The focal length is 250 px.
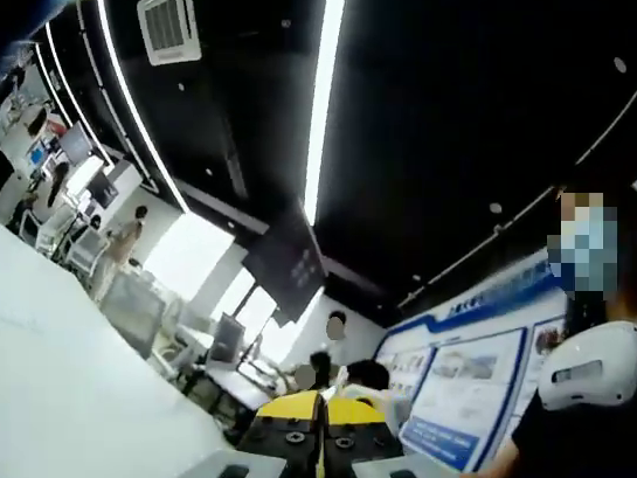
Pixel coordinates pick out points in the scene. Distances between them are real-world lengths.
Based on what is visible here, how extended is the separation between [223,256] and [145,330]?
148.01 inches

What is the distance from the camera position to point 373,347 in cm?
425.1

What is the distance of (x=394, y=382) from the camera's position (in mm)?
2659

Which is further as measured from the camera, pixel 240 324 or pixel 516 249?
pixel 516 249

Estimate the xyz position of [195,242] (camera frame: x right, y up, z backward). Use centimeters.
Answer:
(-263.8, 0.0, -488.8)

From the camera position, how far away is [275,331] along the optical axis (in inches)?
167.91

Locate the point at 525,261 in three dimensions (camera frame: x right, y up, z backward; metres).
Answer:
(1.743, -0.103, -1.549)

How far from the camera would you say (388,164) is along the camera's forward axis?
2.233 metres

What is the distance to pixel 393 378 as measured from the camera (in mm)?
2765

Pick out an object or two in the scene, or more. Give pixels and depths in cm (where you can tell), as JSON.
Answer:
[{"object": "blue wall poster", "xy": [462, 388], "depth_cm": 141.7}, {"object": "desk", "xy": [41, 394]}]

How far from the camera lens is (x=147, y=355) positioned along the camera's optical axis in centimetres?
114.8

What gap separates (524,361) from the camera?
98.8 centimetres

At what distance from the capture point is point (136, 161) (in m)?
4.535

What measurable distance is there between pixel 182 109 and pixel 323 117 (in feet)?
7.537

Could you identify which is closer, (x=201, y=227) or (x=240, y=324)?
(x=240, y=324)

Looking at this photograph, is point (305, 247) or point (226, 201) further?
point (226, 201)

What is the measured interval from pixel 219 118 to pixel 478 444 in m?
3.912

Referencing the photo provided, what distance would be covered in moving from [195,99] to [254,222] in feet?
7.924
